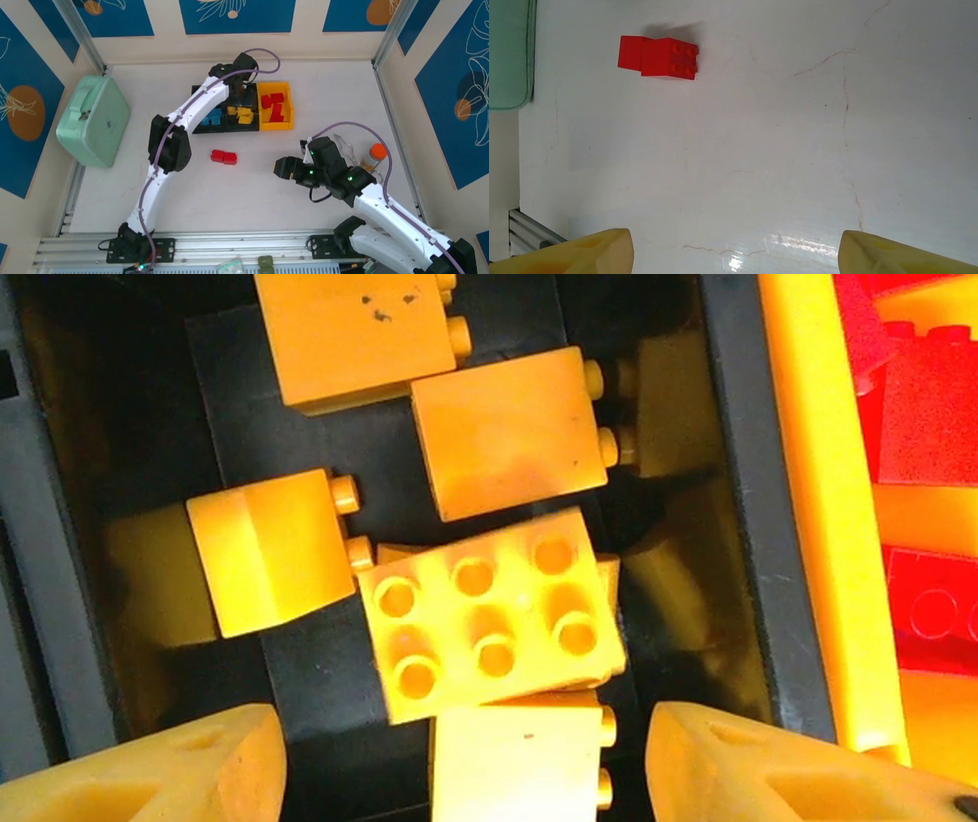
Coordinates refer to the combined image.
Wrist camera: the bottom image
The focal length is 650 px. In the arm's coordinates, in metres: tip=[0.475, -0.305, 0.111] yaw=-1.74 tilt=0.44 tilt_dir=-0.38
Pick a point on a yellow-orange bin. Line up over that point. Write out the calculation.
Yellow-orange bin: pixel (823, 435)
Going straight down, the gripper lands at: (446, 664)
Offset right in the picture ≈ 0.057 m
Offset up in the picture ≈ 0.044 m
Picture right, in the arm's axes = (cos(yaw), sin(yaw)) = (cos(-1.74), sin(-1.74)) = (-0.168, -0.986)
Picture up, in the arm's axes = (-sin(yaw), cos(yaw)) = (0.986, -0.168)
Move = offset right × picture right + offset up × picture up = 0.057 × (-0.168, -0.986) + 0.044 × (0.986, -0.168) = (0.034, -0.064) m
Target = tip + move = (0.475, -0.305) + (0.034, -0.064) = (0.509, -0.369) m
Distance to move = √(0.034² + (-0.064)²) = 0.072 m
Already lined up (within 0.02 m)? 0.072 ≥ 0.02, so no
